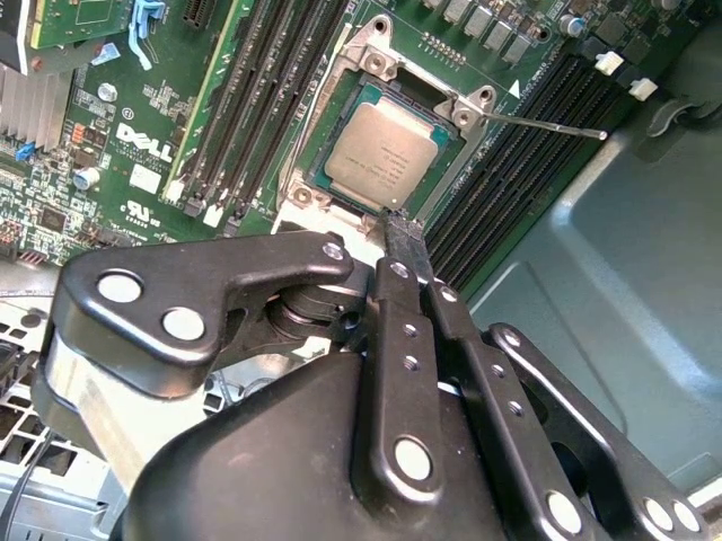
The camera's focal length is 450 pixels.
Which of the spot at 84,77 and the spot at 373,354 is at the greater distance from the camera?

The spot at 84,77.

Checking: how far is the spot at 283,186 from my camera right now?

About 8.6 in.

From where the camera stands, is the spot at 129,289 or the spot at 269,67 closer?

The spot at 129,289.

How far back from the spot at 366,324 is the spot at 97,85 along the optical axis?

About 3.7 in.

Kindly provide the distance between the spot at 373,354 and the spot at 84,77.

About 7.6 in.

